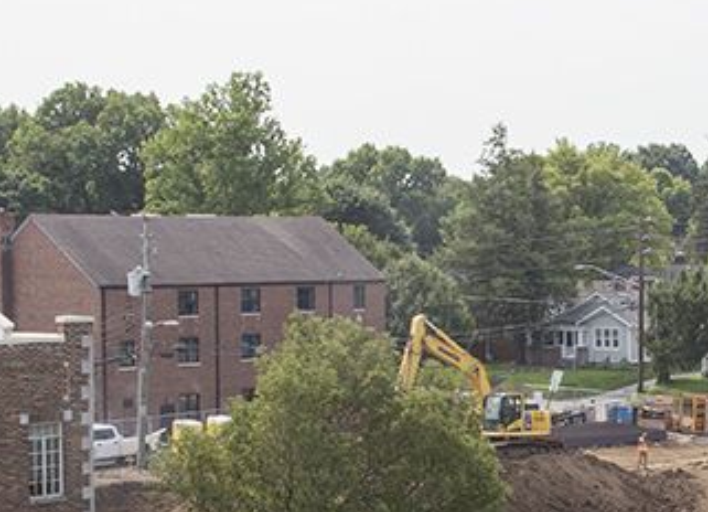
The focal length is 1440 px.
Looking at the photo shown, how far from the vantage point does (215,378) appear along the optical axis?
71.3m

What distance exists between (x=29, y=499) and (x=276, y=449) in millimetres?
5036

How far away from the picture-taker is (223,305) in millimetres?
71796

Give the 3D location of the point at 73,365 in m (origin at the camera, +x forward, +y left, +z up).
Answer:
(29.56, 5.49, -2.16)

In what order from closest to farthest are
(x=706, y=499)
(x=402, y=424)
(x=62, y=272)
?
(x=402, y=424) < (x=706, y=499) < (x=62, y=272)

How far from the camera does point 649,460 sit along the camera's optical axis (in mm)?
62558

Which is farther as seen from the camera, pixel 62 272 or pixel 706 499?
pixel 62 272

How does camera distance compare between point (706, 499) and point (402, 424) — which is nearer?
point (402, 424)

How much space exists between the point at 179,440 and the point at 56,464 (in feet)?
9.28

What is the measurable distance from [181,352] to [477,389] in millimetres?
18258

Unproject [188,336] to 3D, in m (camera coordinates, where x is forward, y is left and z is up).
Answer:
(70.51, 7.79, -3.85)

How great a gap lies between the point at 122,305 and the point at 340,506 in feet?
140

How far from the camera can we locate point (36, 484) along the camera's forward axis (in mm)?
29075

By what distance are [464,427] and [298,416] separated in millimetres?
3242

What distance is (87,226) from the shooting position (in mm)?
70907

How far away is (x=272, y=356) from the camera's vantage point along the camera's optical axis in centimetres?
2891

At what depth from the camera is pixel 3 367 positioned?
28.6 meters

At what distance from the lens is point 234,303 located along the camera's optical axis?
7217 cm

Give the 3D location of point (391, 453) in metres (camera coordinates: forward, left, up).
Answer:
(27.53, -0.73, -3.76)

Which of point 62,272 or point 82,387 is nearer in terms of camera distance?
point 82,387

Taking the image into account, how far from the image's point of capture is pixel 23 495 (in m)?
28.6

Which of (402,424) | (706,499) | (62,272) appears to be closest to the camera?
(402,424)

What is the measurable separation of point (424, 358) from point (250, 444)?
117ft
